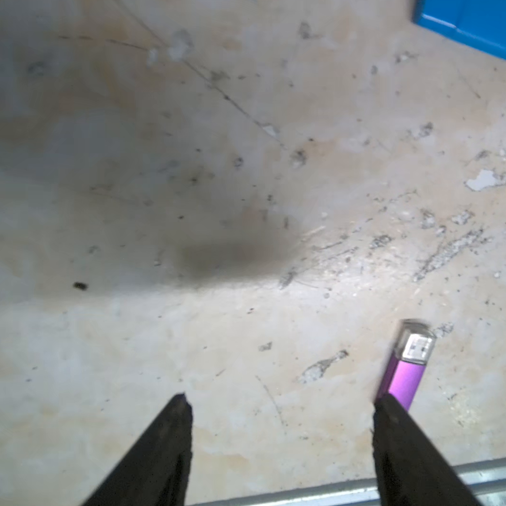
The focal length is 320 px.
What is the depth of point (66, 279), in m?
0.13
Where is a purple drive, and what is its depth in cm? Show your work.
Location: (413, 350)
Edge pixels: (390, 356), (424, 369)
Size in pixels = √((424 - 390)² + (369 - 356)²) = 36 px
True size ≈ 1.8 cm
Depth = focal length × true size / size in pixels = 320 × 1.8 / 36 = 16.0 cm
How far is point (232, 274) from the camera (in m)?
0.14
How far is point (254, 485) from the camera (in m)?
0.18
